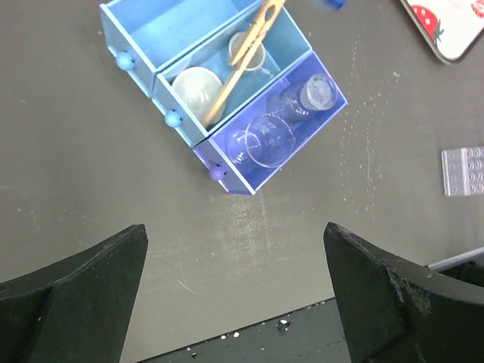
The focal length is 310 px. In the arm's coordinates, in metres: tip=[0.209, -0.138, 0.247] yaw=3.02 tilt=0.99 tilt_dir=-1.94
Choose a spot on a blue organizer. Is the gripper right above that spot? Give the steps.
Blue organizer: at (156, 39)
Where the gripper would land: (167, 222)
Error right in the picture ≈ -0.018 m
Error up in the picture ≈ 0.213 m
Picture right, in the arm's axes = (cos(yaw), sin(yaw)) = (cos(3.02), sin(3.02)) = (-0.993, 0.121)
Picture up, in the arm's axes = (-sin(yaw), cos(yaw)) = (-0.121, -0.993)
Move = error right × picture right + error up × picture up = -0.018 × (-0.993, 0.121) + 0.213 × (-0.121, -0.993) = (-0.008, -0.214) m
Goal = tip + move = (0.209, -0.138) + (-0.008, -0.214) = (0.201, -0.352) m
Length of the move = √((-0.008)² + (-0.214)²) = 0.214 m
Lined up (within 0.02 m)? 0.214 ≥ 0.02, so no
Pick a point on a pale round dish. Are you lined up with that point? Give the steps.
Pale round dish: at (197, 85)
Where the gripper would land: (167, 222)
Error right in the picture ≈ 0.026 m
Error up in the picture ≈ 0.153 m
Picture right, in the arm's axes = (cos(yaw), sin(yaw)) = (cos(3.02), sin(3.02)) = (-0.993, 0.121)
Picture up, in the arm's axes = (-sin(yaw), cos(yaw)) = (-0.121, -0.993)
Move = error right × picture right + error up × picture up = 0.026 × (-0.993, 0.121) + 0.153 × (-0.121, -0.993) = (-0.044, -0.149) m
Goal = tip + move = (0.209, -0.138) + (-0.044, -0.149) = (0.165, -0.287) m
Length of the move = √((-0.044)² + (-0.149)²) = 0.155 m
Lined up (within 0.02 m)? 0.155 ≥ 0.02, so no
